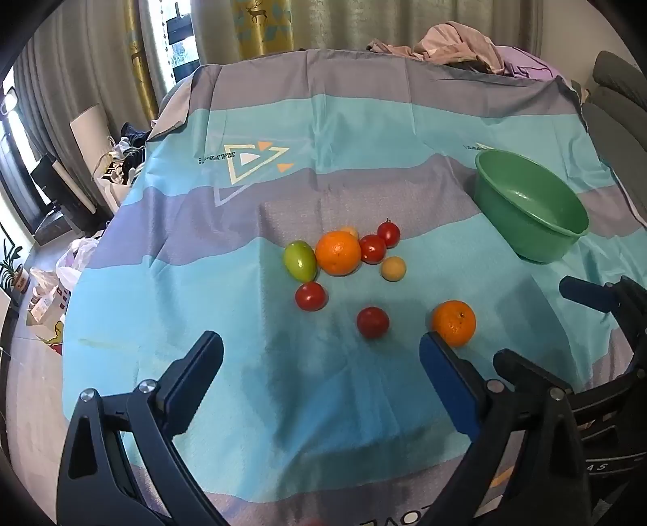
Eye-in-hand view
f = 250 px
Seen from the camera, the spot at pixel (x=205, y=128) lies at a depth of 44 cm.
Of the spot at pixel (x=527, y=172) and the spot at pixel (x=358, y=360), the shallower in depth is the spot at pixel (x=358, y=360).
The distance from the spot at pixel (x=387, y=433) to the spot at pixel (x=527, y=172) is 44 cm.
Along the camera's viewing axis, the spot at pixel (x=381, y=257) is 26 cm out.
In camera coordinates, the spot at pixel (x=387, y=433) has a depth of 13 cm.
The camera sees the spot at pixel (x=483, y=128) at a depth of 49 cm.
